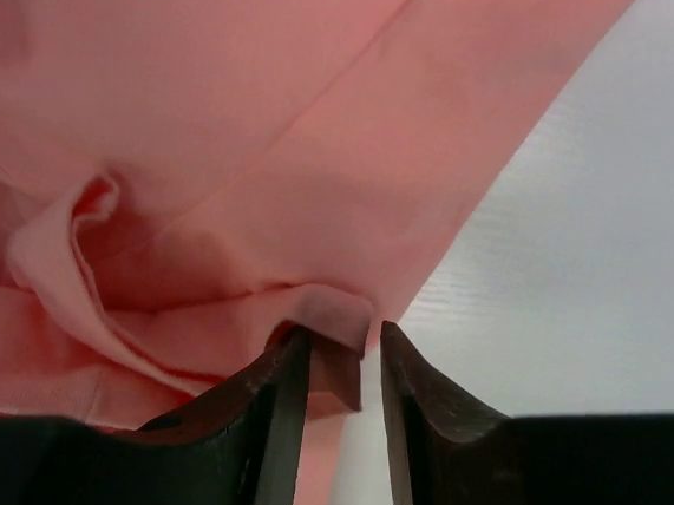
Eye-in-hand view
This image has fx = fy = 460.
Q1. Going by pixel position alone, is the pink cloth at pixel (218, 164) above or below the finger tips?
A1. Above.

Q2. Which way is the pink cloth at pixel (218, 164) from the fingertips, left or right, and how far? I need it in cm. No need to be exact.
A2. Left 4 cm.

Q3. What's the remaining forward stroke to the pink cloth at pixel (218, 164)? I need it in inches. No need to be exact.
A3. 1 in.

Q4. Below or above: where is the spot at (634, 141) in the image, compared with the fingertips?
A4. Above.

